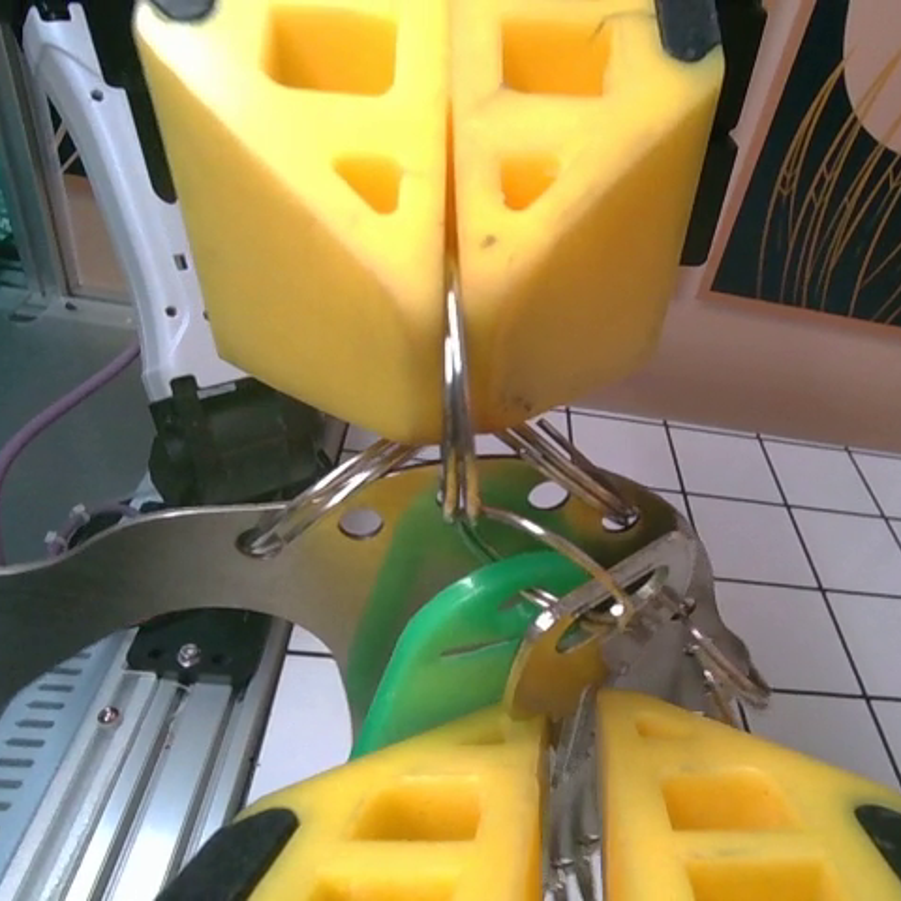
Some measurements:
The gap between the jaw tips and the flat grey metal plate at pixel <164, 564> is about 6.1 cm.
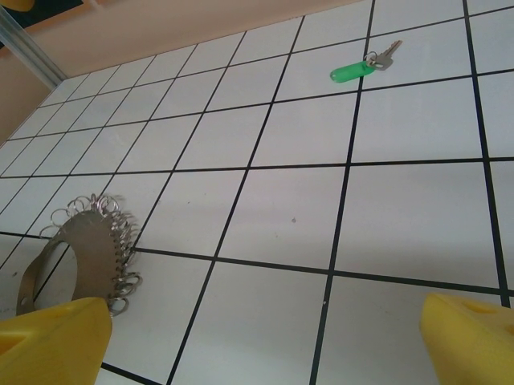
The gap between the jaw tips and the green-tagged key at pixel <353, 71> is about 32.0 cm.
